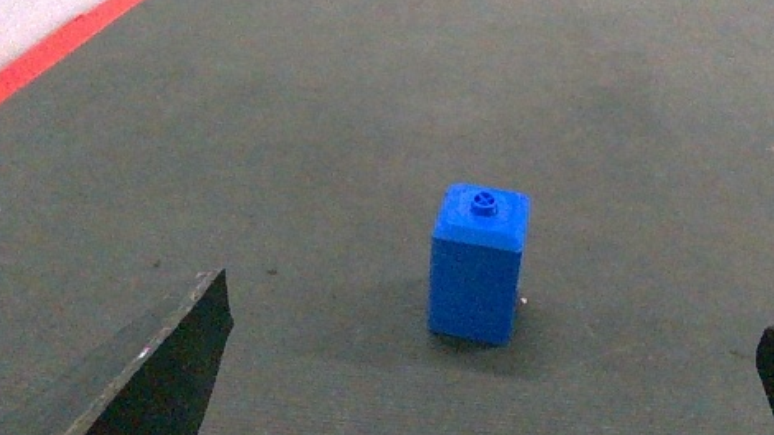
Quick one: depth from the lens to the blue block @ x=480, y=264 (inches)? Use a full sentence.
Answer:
The blue block @ x=480, y=264 has a depth from the camera of 13.0 in.
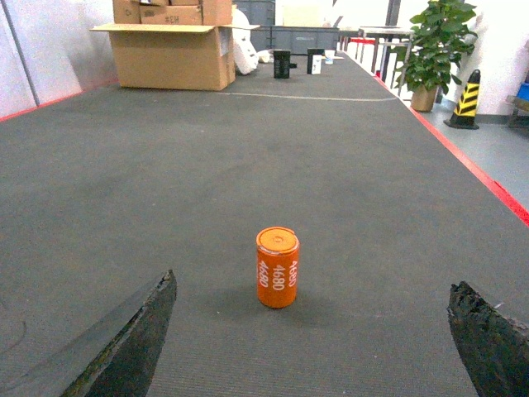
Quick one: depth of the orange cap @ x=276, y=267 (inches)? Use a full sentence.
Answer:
The orange cap @ x=276, y=267 has a depth from the camera of 13.2 in.
